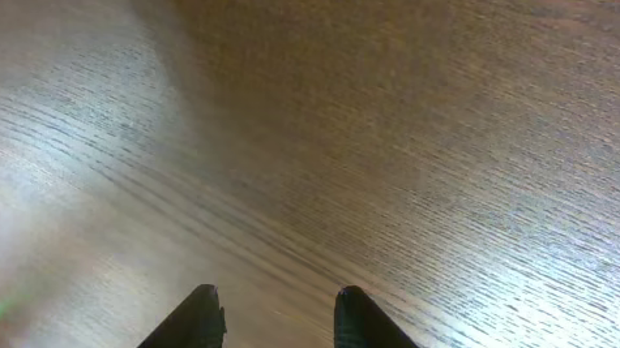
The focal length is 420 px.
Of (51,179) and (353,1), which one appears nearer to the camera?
(353,1)

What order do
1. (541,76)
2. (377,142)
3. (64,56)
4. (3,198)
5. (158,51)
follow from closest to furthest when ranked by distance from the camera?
(541,76) → (377,142) → (158,51) → (64,56) → (3,198)

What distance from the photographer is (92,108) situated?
0.242 meters

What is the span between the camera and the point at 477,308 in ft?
0.678

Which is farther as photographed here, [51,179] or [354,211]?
[51,179]

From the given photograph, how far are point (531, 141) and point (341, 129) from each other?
7.6 centimetres

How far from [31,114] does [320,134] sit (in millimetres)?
199

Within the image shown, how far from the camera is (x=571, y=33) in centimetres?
15.1

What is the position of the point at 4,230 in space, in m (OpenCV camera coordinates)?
(-0.249, 0.046, 0.327)

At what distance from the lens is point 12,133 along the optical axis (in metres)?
0.277

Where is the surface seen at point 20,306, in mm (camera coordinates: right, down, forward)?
(-262, 121, 367)

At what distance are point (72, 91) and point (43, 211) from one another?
110 millimetres

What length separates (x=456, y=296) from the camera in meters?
0.208

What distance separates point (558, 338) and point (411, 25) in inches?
5.98

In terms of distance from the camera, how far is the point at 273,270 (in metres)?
0.242

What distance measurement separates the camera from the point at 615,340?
191 mm

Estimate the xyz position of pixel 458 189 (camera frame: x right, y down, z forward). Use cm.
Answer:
(6.3, 0.6, 18.7)

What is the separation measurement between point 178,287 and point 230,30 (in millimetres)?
173

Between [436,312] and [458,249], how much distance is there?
0.126 ft

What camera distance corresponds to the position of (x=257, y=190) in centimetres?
22.4

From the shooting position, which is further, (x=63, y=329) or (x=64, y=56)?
(x=63, y=329)

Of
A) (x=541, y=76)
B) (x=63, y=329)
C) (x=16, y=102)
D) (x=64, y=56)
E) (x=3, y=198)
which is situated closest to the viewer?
(x=541, y=76)

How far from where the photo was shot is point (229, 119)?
0.212 m
